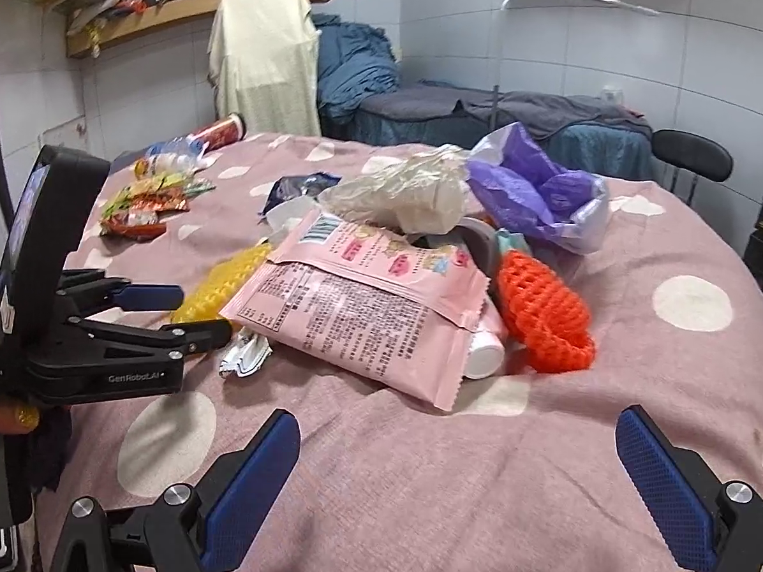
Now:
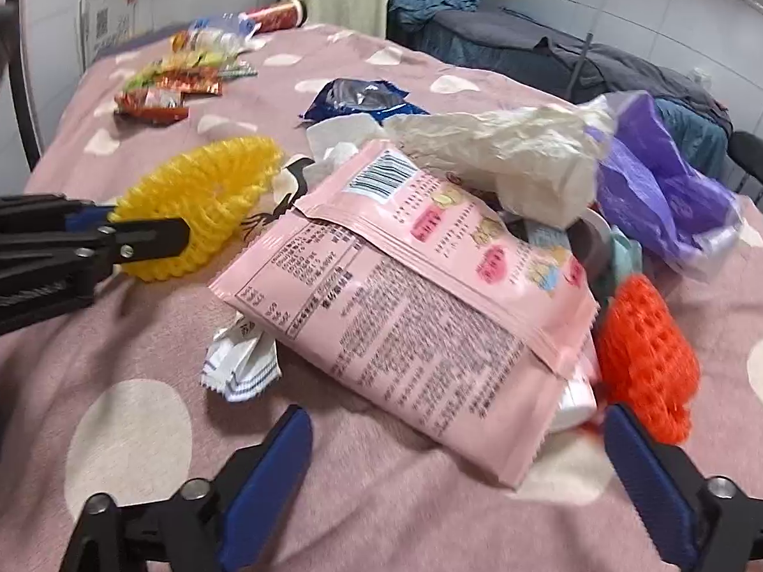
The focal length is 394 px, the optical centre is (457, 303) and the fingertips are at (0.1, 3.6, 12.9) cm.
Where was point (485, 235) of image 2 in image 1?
[393, 250]
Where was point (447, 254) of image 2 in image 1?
[367, 265]
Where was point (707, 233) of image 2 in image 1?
[578, 210]
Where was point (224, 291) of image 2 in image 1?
[229, 313]
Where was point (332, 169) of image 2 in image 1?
[287, 233]
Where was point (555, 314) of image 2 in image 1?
[449, 287]
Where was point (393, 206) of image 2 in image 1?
[329, 244]
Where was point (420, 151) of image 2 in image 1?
[344, 210]
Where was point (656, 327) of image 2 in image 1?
[522, 275]
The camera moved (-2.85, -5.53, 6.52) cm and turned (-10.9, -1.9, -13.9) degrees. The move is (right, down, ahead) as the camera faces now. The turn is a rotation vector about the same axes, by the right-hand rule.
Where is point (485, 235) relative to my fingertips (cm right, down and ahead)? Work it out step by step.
Same point in image 1: (393, 250)
Lens distortion: small
Without the rotation = (393, 250) rotated by (10.9, 1.9, 13.9) degrees = (428, 159)
Disparity in y = 159 - 235 = -76 px
Pixels from centre = 159 - 303 = -144 px
Depth = (focal length * move down - pixels from centre * move ahead) / disparity = (394 * (-5.53) - (-144) * 6.52) / (-76) = (-2178.82 - (-938.88)) / (-76) = -1239.94 / (-76) = 16.3 cm
Right of the camera = (x - centre x) * depth / focal length = (485 - 457) * 16.3 / 394 = 1.2 cm
Down from the camera = (y - centre y) * depth / focal length = (235 - 303) * 16.3 / 394 = -2.8 cm
Offset = (right, down, depth) - fingertips = (1.2, -2.8, 16.3) - (0.1, 3.6, 12.9) = (1.1, -6.4, 3.4) cm
Would closing now pinch that exact spot? no
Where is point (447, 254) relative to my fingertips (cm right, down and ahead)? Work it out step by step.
Same point in image 1: (367, 265)
Lens distortion: small
Without the rotation = (367, 265) rotated by (10.9, 1.9, 13.9) degrees = (398, 168)
Disparity in y = 168 - 254 = -86 px
Pixels from centre = 168 - 303 = -135 px
Depth = (focal length * move down - pixels from centre * move ahead) / disparity = (394 * (-5.53) - (-135) * 6.52) / (-86) = (-2178.82 - (-880.2)) / (-86) = -1298.62 / (-86) = 15.1 cm
Right of the camera = (x - centre x) * depth / focal length = (447 - 457) * 15.1 / 394 = -0.4 cm
Down from the camera = (y - centre y) * depth / focal length = (254 - 303) * 15.1 / 394 = -1.9 cm
Offset = (right, down, depth) - fingertips = (-0.4, -1.9, 15.1) - (0.1, 3.6, 12.9) = (-0.5, -5.5, 2.2) cm
Would closing now pinch that exact spot? no
